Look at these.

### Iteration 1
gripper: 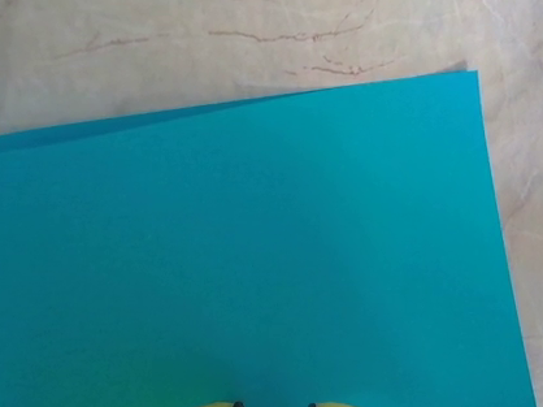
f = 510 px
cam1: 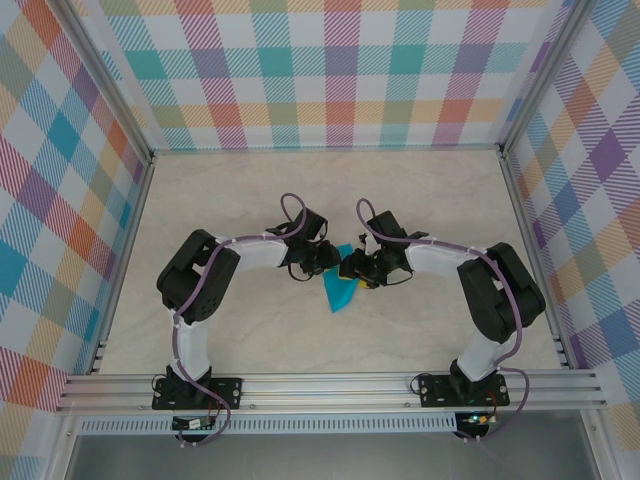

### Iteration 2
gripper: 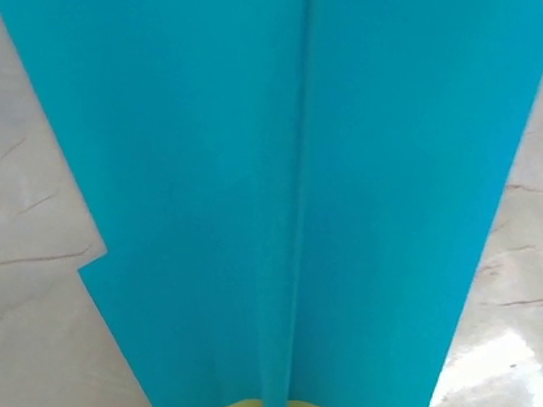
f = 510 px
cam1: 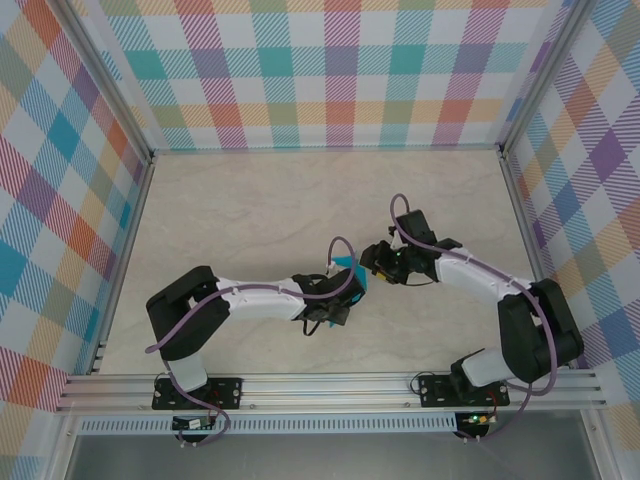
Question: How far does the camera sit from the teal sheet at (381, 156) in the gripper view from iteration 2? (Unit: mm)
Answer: 98

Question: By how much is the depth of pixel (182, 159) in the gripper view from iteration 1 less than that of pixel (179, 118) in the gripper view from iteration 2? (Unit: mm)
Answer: 27

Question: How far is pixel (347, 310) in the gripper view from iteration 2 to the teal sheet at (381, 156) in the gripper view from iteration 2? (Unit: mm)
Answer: 30

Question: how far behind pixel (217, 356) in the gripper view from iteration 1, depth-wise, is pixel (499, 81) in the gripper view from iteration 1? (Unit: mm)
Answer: 36

